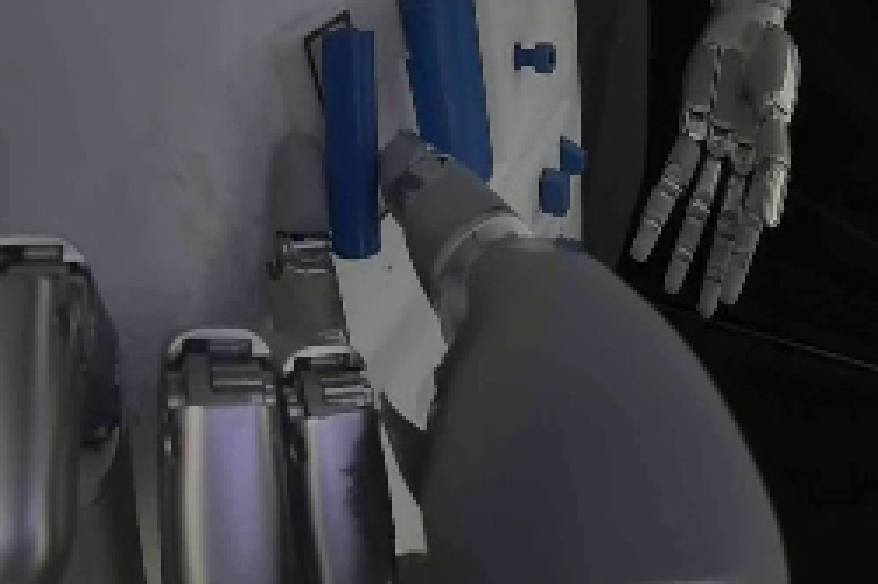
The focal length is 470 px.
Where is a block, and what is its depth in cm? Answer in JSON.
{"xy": [435, 54], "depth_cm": 14.3}
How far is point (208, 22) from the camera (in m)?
0.110
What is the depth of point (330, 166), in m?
0.133
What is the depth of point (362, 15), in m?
0.134
